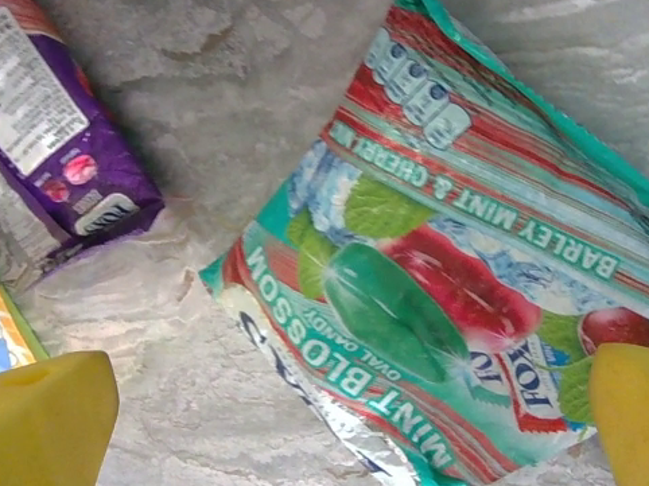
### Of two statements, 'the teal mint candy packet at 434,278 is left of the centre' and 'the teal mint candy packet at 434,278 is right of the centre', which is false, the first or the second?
The first

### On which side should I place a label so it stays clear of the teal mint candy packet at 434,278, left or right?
Left

